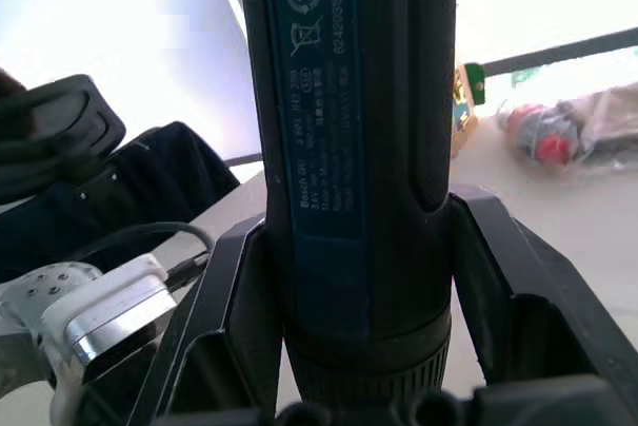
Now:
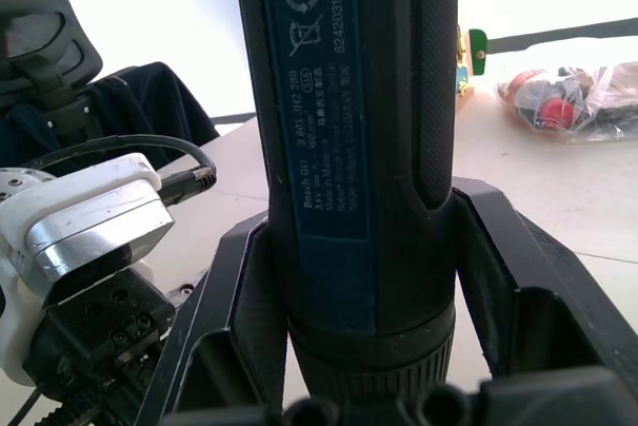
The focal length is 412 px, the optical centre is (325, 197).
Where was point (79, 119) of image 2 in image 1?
[108, 187]
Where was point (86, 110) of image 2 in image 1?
[114, 177]
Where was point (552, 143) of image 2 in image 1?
[551, 179]
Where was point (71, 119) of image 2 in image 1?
[101, 188]
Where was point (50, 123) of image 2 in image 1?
[82, 195]
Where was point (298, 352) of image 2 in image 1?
on the gripper
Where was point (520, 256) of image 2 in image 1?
on the gripper
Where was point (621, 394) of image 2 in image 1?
on the gripper
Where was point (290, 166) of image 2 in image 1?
on the gripper
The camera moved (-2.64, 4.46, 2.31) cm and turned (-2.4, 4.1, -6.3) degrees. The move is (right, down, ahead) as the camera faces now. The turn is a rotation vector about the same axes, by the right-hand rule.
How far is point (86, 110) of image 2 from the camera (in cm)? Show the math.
In image 1: (114, 177)
Lens distortion: small
Corrected for the turn = (114, 177) rotated by (2.4, -4.1, 6.3) degrees = (79, 133)
Disparity in y = 133 - 110 = 23 px
Pixels from centre = 133 - 197 = -64 px
Depth = (focal length * move down - pixels from centre * move ahead) / disparity = (412 * 4.46 - (-64) * 2.31) / 23 = (1837.52 - (-147.84)) / 23 = 1985.36 / 23 = 86.3 cm
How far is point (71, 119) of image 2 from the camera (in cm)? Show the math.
In image 1: (101, 188)
Lens distortion: small
Corrected for the turn = (101, 188) rotated by (2.4, -4.1, 6.3) degrees = (64, 143)
Disparity in y = 143 - 119 = 24 px
Pixels from centre = 143 - 197 = -54 px
Depth = (focal length * move down - pixels from centre * move ahead) / disparity = (412 * 4.46 - (-54) * 2.31) / 24 = (1837.52 - (-124.74)) / 24 = 1962.26 / 24 = 81.8 cm
